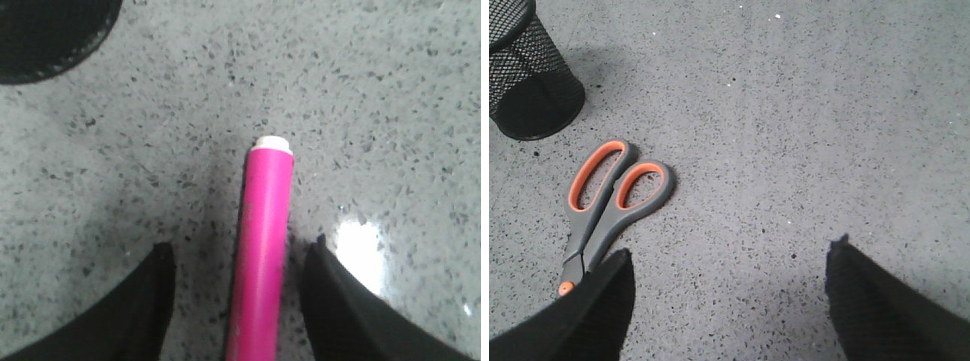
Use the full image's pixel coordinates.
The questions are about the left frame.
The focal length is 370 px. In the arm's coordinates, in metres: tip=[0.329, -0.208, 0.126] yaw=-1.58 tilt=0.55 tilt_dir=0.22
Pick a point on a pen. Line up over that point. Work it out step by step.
Pen: at (263, 256)
Going straight down, the gripper lands at: (240, 270)
Gap right in the picture: about 0.007 m
Gap up in the picture: about 0.004 m
Picture right, in the arm's axes = (cos(yaw), sin(yaw)) = (cos(-1.58), sin(-1.58)) = (-0.009, -1.000)
Picture up, in the arm's axes = (-sin(yaw), cos(yaw)) = (1.000, -0.009)
Move = gap right * picture right + gap up * picture up = 0.007 * (-0.009, -1.000) + 0.004 * (1.000, -0.009) = (0.004, -0.007) m
Goal = tip + move = (0.329, -0.208) + (0.004, -0.007) = (0.333, -0.215) m
Length of the move = sqrt(0.004^2 + (-0.007)^2) = 0.008 m
Lined up already (within 0.02 m)? 0.008 < 0.02, so yes
